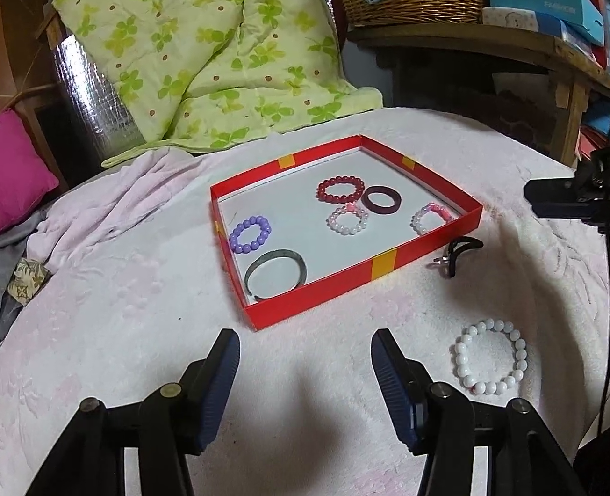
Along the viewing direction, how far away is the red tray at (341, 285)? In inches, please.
9.4
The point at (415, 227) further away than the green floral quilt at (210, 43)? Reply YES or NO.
NO
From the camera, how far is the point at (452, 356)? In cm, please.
18.4
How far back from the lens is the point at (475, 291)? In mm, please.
220
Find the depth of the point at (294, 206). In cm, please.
36.4
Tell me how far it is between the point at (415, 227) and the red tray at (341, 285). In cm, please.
11.4
